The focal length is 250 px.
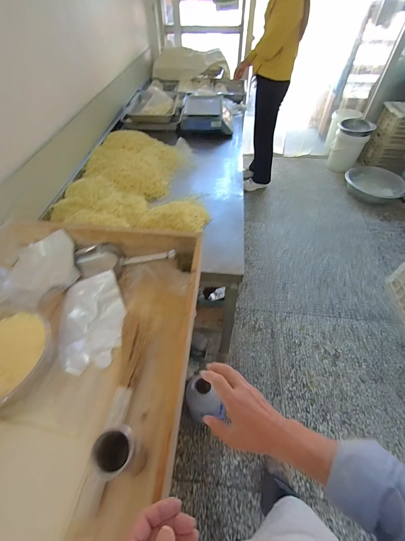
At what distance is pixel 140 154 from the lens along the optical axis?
4.368ft

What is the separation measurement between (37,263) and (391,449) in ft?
5.794

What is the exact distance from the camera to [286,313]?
1.680m

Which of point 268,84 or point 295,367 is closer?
point 295,367

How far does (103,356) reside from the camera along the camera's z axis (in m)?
0.651

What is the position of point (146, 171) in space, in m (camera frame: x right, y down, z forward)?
(-0.266, -0.468, 1.183)

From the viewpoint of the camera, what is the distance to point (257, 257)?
1.959 meters

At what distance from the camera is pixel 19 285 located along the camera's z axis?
798 mm

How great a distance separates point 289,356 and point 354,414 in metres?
0.407

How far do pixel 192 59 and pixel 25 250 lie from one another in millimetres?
2220

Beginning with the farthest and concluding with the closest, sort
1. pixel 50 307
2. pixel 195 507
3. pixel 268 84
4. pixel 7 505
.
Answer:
1. pixel 268 84
2. pixel 195 507
3. pixel 50 307
4. pixel 7 505

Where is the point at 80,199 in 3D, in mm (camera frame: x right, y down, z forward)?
(-532, -309, 1090)

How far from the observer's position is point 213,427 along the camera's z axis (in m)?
0.377

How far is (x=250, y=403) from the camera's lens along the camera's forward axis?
1.170ft

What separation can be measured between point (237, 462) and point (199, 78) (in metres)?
2.814

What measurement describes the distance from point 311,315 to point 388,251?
106.6 cm

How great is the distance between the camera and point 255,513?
1.053 metres

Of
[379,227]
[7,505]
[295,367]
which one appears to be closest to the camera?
[7,505]

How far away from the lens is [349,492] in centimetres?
30.0

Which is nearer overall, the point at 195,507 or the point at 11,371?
the point at 11,371

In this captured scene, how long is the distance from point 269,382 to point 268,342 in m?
0.233

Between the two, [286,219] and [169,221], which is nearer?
[169,221]

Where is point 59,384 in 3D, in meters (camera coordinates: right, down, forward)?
(-0.346, 0.276, 0.608)
